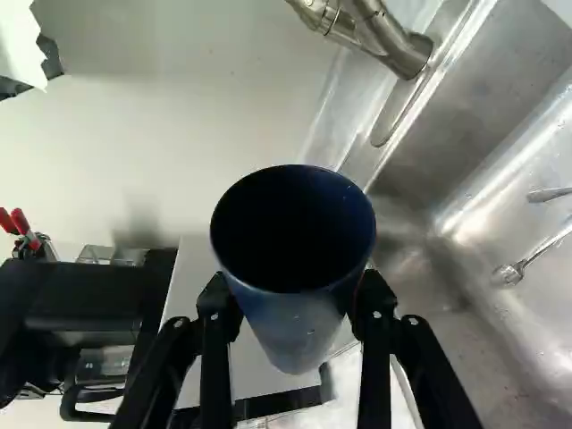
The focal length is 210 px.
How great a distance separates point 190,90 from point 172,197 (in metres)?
0.254

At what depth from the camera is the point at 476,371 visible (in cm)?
27.1

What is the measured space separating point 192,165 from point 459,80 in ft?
1.629

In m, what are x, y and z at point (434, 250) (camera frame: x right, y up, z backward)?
(0.277, -0.056, -0.417)

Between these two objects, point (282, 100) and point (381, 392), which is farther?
point (282, 100)

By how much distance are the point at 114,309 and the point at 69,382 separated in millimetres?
220

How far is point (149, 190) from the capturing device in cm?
50.5

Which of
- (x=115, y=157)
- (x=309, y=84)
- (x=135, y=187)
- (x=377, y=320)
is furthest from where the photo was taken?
(x=135, y=187)

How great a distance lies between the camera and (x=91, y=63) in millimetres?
333

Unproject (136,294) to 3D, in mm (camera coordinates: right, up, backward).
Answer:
(-316, -145, -424)

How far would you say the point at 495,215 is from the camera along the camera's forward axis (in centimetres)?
37.1

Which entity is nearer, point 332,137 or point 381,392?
point 381,392

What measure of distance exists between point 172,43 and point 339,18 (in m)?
0.264

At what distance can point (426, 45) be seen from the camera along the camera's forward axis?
278mm

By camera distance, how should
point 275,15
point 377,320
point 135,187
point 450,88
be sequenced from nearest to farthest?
point 377,320, point 450,88, point 275,15, point 135,187

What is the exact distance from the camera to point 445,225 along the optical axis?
430mm

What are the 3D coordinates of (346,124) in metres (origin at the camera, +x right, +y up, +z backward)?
(0.108, 0.201, -0.440)

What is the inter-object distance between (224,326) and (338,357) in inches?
14.87

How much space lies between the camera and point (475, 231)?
1.293 feet

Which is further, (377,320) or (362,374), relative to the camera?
(377,320)

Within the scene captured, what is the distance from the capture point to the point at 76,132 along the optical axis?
1.306 ft

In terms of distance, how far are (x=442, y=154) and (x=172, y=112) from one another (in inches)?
19.30

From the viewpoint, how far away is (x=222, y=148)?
0.462 m
